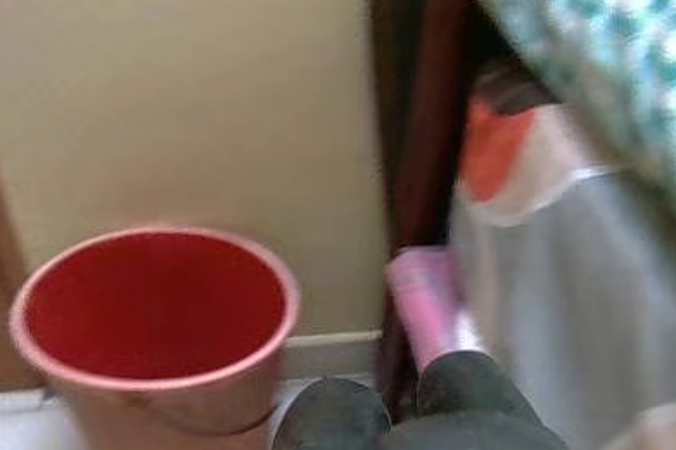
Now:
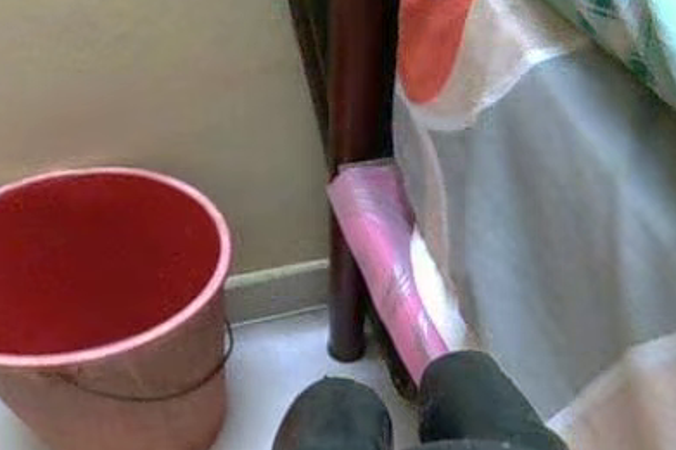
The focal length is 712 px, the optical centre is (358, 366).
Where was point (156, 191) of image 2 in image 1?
[238, 254]
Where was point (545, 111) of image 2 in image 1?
[586, 217]
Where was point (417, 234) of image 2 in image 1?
[465, 311]
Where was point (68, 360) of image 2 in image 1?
[144, 387]
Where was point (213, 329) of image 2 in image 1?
[269, 380]
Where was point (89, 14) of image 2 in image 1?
[205, 102]
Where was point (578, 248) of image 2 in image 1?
[604, 329]
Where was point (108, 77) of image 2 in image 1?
[211, 153]
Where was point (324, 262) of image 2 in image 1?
[377, 332]
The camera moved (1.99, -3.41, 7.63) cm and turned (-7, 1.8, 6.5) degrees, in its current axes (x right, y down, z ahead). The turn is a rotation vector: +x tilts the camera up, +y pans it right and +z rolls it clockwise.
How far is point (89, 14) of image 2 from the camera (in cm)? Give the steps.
Same point in image 1: (205, 102)
Lens distortion: small
With the camera's turn undone = (205, 102) rotated by (7, -1.8, -6.5) degrees = (137, 17)
Disparity in x = 137 - 89 = 48 px
Pixels from centre = 137 - 358 = -221 px
Depth = (focal length * move right - pixels from centre * move ahead) / disparity = (712 * 1.99 - (-221) * 7.63) / 48 = (1416.88 - (-1686.23)) / 48 = 3103.11 / 48 = 64.6 cm
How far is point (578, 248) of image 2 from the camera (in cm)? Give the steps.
Same point in image 1: (604, 329)
Lens distortion: small
With the camera's turn undone = (604, 329) rotated by (7, -1.8, -6.5) degrees = (572, 215)
Disparity in y = 215 - 248 = -33 px
Pixels from centre = 215 - 366 = -151 px
Depth = (focal length * move down - pixels from centre * move ahead) / disparity = (712 * (-3.41) - (-151) * 7.63) / (-33) = (-2427.92 - (-1152.13)) / (-33) = -1275.79 / (-33) = 38.7 cm
